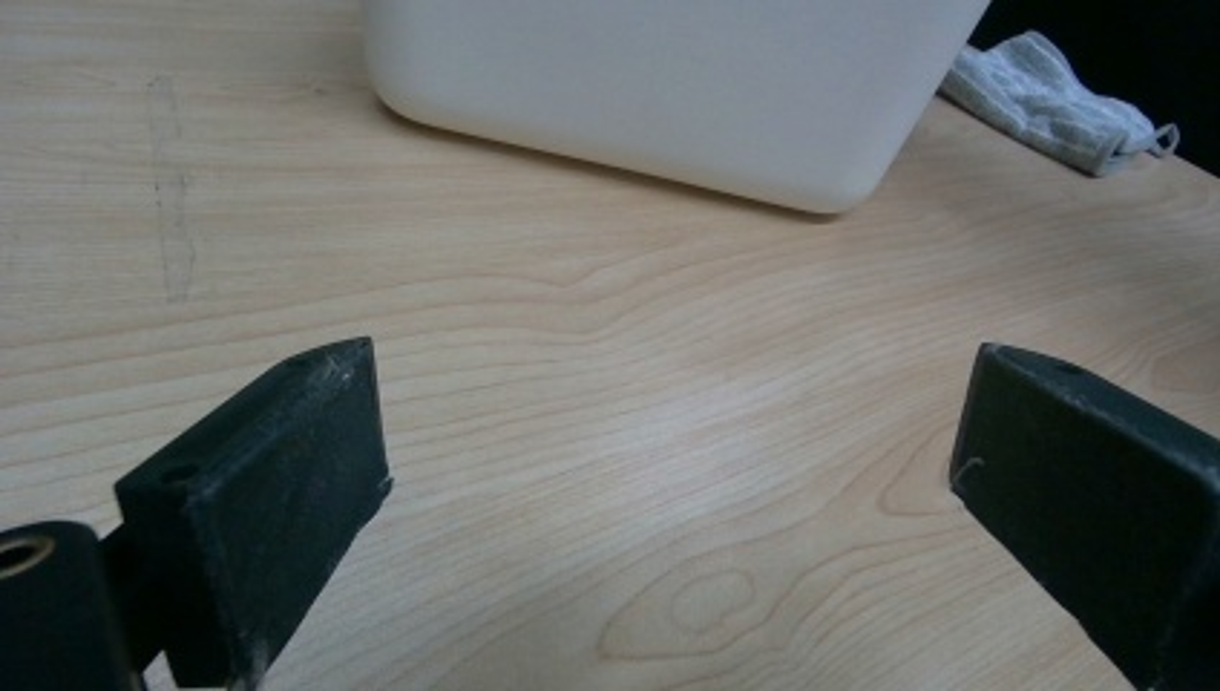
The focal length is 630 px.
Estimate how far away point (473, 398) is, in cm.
18.0
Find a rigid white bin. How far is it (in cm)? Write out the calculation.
Location: (752, 99)
Edges: (389, 106), (925, 106)
Span in the image = 925 − 389 = 536 px
Actual span ≈ 22.7 cm
Distance from the camera = focal length × actual span ÷ span in the image = 630 × 22.7 ÷ 536 = 26.7 cm
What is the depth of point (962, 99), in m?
0.48
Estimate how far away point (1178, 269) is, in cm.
35.6
